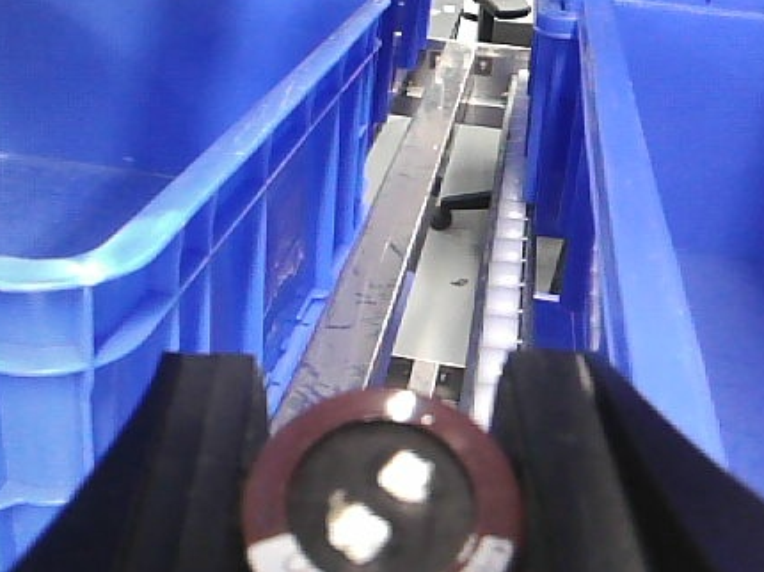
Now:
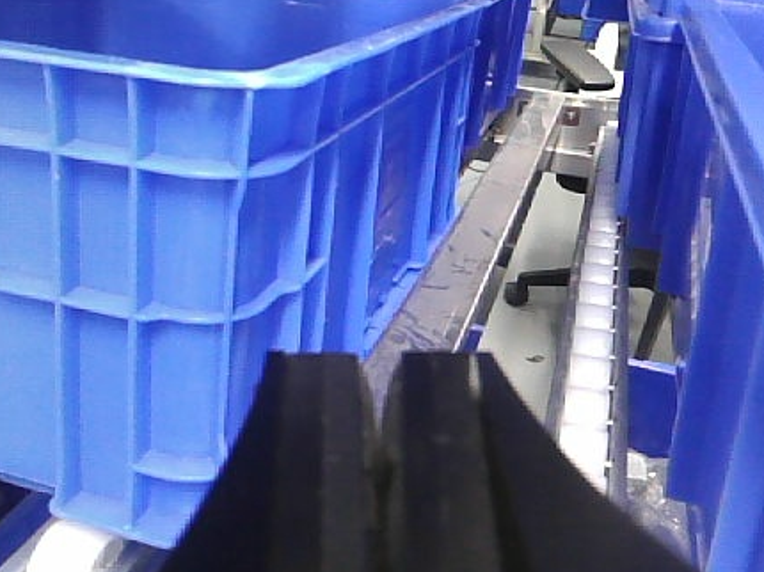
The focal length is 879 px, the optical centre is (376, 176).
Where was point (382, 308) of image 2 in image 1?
[284, 357]
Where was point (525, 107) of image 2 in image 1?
[437, 60]
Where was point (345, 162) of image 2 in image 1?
[221, 267]
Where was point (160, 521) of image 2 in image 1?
out of view
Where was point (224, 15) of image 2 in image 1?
[106, 11]
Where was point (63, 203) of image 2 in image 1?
out of view
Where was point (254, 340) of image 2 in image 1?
hidden
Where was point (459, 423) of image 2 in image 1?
on the gripper
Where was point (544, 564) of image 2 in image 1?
on the gripper
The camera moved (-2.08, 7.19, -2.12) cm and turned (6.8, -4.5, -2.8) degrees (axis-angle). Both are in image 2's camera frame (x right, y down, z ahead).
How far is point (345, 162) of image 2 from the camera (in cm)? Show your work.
In image 1: (221, 267)
Lens distortion: small
Without the rotation = (221, 267) rotated by (-6.8, 4.5, 2.8) degrees = (282, 367)
Parallax in y = 367 − 162 = 205 px
Pixels from centre = 367 − 176 = 191 px
Depth = (focal length × move down − pixels from centre × move ahead) ÷ parallax = (879 × 7.19 − 191 × (-2.12)) ÷ 205 = (6320.01 − (-404.92)) ÷ 205 = 6724.93 ÷ 205 = 32.8 cm
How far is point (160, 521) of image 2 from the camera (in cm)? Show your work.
In image 1: out of view, so can't triangulate
Depth by eye ≈ 28.5 cm
